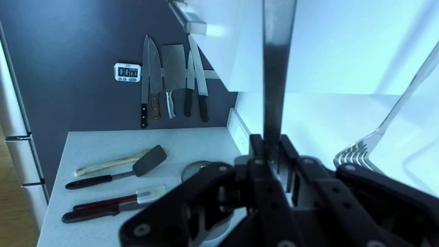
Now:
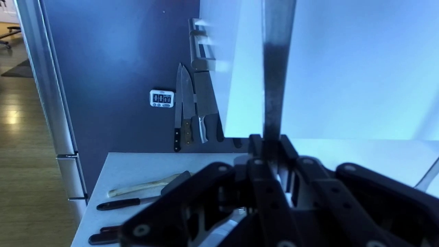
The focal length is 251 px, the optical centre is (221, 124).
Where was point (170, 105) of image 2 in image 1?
[137, 79]
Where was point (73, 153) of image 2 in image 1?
[25, 135]
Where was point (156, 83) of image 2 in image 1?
[121, 55]
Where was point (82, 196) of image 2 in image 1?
[38, 181]
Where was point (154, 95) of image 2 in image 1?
[119, 69]
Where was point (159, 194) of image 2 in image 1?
[131, 170]
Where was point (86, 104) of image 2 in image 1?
[39, 78]
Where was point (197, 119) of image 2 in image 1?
[164, 94]
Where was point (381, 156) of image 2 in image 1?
[342, 116]
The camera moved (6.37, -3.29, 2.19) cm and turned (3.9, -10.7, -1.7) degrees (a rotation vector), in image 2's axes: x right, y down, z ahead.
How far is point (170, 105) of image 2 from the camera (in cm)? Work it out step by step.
In image 1: (137, 79)
Lens distortion: small
Without the rotation = (137, 79) rotated by (-3.9, 10.7, 1.7) degrees = (188, 96)
Disparity in x = 188 - 170 = 18 px
Pixels from centre = 188 - 221 = -33 px
Depth = (focal length · move right - pixels from centre · move ahead) / disparity = (251 · 6.37 - (-33) · 2.19) / 18 = (1598.87 - (-72.27)) / 18 = 1671.14 / 18 = 92.8 cm
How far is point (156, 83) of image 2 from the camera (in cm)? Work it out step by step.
In image 1: (121, 55)
Lens distortion: small
Without the rotation = (121, 55) rotated by (-3.9, 10.7, 1.7) degrees = (175, 74)
Disparity in x = 175 - 156 = 19 px
Pixels from centre = 175 - 221 = -46 px
Depth = (focal length · move right - pixels from centre · move ahead) / disparity = (251 · 6.37 - (-46) · 2.19) / 19 = (1598.87 - (-100.74)) / 19 = 1699.61 / 19 = 89.5 cm
